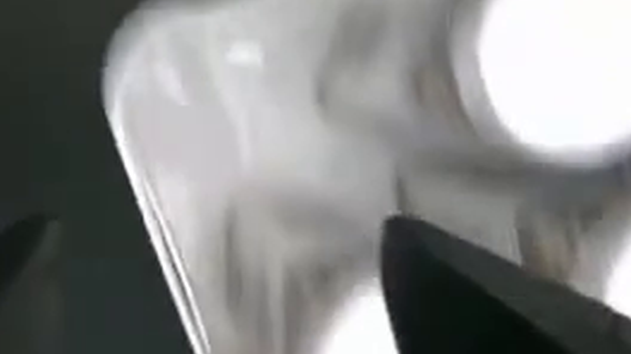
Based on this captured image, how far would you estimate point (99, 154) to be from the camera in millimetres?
267

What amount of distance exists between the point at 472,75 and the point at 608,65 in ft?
0.10

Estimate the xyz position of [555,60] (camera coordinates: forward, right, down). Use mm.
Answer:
(190, 53, -27)

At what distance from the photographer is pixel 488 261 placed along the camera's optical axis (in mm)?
97

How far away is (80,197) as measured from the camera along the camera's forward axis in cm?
26.7

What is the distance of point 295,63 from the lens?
0.28 metres

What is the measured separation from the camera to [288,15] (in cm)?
27.7

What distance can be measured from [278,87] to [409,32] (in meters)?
0.07

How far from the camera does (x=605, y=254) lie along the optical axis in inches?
8.10

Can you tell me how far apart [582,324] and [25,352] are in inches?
2.36

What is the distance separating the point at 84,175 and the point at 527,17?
15.5 centimetres

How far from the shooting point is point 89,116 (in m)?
0.26

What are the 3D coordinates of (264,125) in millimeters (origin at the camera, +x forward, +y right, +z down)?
(281, -19, -19)

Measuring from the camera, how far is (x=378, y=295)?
184 millimetres

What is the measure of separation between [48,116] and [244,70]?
0.234 ft

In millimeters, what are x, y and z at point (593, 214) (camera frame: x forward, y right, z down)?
(217, 68, 9)

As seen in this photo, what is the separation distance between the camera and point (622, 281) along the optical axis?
0.667 feet

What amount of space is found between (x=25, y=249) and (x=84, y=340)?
0.657 ft
